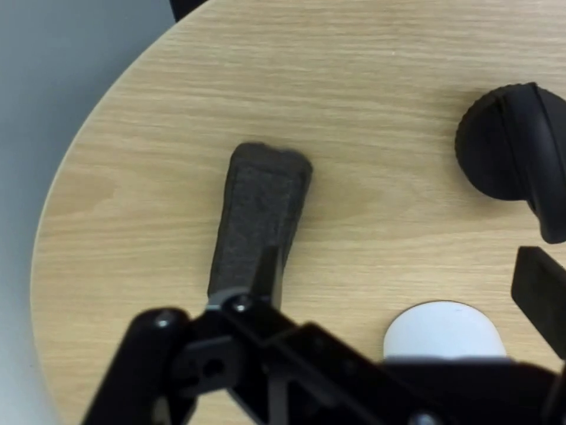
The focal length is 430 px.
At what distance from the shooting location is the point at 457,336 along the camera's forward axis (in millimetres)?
304

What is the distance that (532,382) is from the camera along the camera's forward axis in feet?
0.281

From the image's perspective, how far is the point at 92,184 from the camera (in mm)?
314

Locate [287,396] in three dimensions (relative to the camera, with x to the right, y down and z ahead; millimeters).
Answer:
(1, 42, 99)

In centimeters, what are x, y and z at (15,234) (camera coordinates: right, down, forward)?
(-25.7, 2.1, 43.8)

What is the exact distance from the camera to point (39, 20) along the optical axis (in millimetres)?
502

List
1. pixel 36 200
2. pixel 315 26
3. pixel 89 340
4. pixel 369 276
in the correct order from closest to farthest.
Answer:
pixel 315 26 → pixel 369 276 → pixel 89 340 → pixel 36 200

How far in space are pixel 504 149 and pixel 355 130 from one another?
0.087 metres

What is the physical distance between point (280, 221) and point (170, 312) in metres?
0.176

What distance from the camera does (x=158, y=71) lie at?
27.0 centimetres

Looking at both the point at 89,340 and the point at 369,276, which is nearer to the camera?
the point at 369,276

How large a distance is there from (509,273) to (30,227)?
0.440m

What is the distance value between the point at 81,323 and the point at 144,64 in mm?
234

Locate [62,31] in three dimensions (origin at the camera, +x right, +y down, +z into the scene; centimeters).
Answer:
(-26.0, -21.4, 53.5)

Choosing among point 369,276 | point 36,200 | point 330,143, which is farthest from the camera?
point 36,200

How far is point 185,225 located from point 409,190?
0.161 metres

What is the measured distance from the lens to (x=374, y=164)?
0.914 feet

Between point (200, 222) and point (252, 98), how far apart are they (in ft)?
0.328

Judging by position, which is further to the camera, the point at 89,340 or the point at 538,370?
the point at 89,340

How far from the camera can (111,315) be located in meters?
0.373

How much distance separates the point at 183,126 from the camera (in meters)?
0.285

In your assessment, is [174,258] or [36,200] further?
[36,200]

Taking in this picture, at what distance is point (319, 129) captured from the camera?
0.273m
